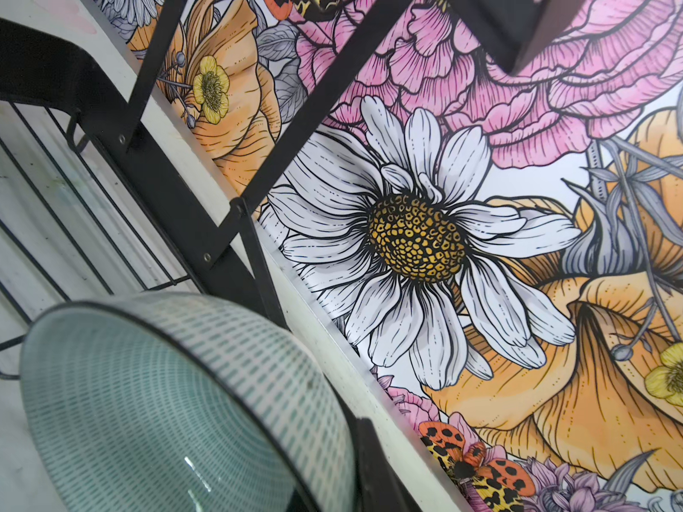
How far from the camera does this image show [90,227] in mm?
200

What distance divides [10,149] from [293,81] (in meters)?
0.227

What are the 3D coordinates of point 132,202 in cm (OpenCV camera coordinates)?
(-15.9, -3.8, 22.2)

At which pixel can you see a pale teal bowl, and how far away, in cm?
(155, 399), 10.8 cm

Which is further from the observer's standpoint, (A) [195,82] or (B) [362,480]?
(A) [195,82]

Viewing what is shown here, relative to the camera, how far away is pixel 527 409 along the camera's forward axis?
291 mm

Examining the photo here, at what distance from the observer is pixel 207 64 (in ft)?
1.136

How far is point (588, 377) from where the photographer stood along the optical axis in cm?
26.2

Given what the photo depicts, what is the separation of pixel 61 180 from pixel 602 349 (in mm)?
453

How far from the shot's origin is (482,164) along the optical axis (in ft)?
0.842

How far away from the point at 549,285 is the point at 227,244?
27.3 centimetres

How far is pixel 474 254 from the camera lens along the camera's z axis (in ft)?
0.905

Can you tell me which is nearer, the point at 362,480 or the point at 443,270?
the point at 362,480

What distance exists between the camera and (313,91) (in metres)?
0.141

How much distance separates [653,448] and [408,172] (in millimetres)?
332

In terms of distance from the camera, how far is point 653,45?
202mm

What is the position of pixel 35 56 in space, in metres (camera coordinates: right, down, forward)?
(-0.191, -0.117, 0.188)

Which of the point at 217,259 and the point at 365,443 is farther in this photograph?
the point at 217,259
